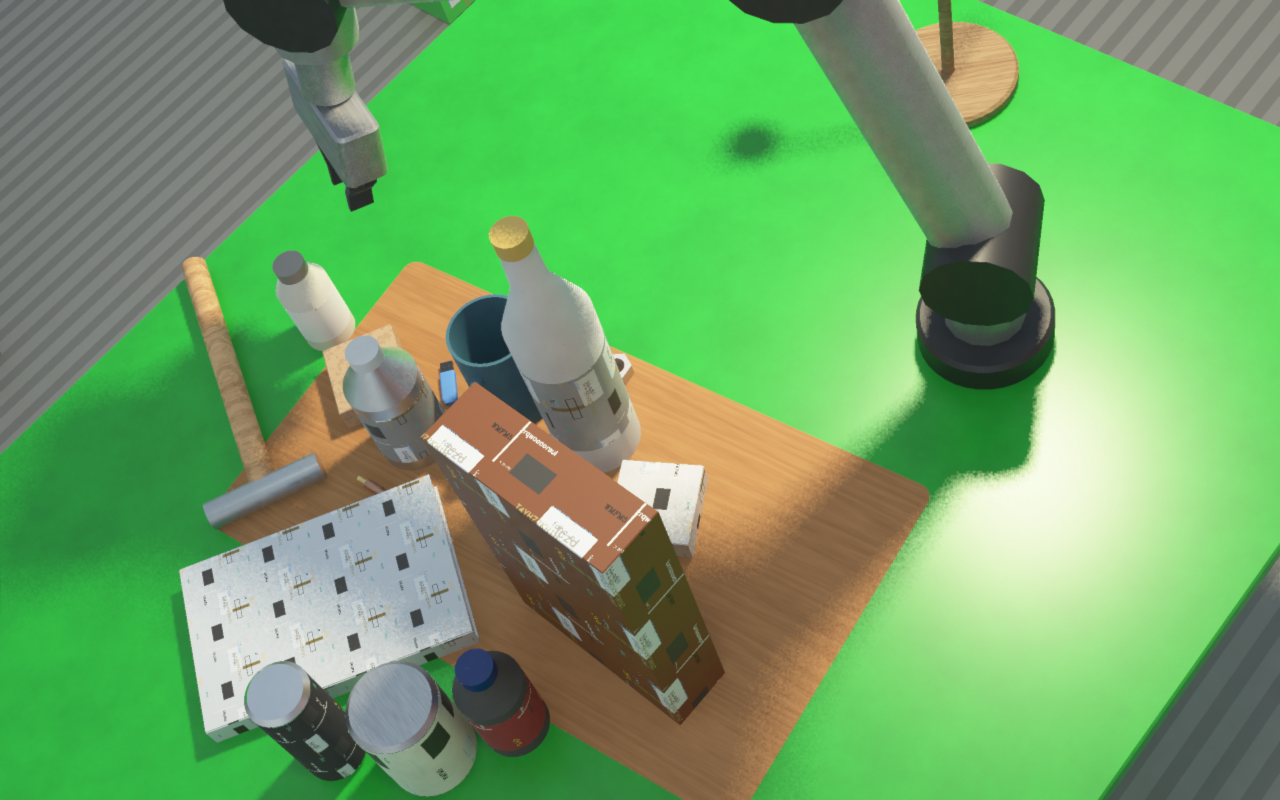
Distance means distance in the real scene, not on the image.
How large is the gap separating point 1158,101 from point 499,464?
778 mm

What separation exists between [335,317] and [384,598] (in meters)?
0.299

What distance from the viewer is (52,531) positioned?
1493mm

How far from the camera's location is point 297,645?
1.350 meters

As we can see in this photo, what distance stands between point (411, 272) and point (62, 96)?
1.637 meters

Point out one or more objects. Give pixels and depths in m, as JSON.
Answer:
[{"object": "bottle", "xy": [500, 702], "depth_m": 1.209}, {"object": "can", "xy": [411, 728], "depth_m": 1.193}]

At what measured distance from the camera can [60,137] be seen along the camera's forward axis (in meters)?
2.858

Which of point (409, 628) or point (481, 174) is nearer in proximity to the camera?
point (409, 628)

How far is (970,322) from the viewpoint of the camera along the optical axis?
4.275 feet

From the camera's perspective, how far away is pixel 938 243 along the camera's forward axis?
1251 millimetres

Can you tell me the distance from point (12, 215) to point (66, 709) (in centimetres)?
162.1

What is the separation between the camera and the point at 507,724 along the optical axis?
122.7 centimetres

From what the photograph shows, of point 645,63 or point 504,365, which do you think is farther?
point 645,63

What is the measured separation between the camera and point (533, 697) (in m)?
1.248

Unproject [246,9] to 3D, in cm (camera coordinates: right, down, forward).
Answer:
(-29.7, -29.4, 120.4)

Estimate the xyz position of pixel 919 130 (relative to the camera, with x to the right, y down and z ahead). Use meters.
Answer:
(0.200, -0.193, 1.145)

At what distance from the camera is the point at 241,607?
1.381m
